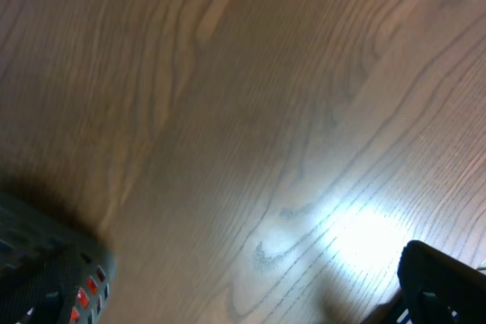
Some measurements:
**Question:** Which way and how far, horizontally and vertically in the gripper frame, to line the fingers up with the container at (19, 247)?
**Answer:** Move the gripper 0.250m left and 0.151m down.

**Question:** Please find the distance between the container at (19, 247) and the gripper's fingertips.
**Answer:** Close to 0.342m.

